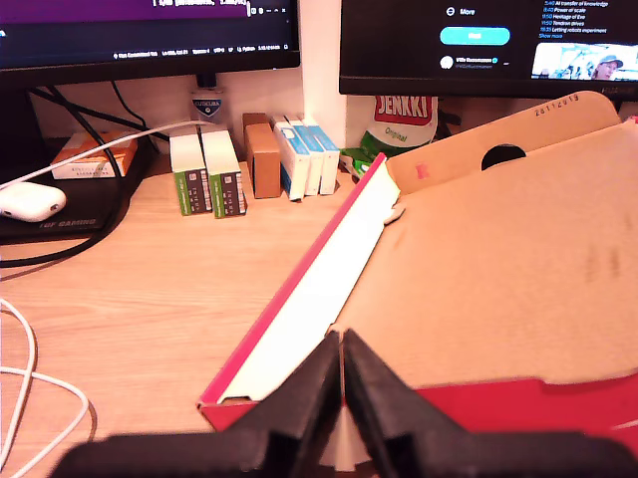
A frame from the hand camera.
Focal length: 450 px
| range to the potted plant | Not in view |
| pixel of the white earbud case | 32,202 |
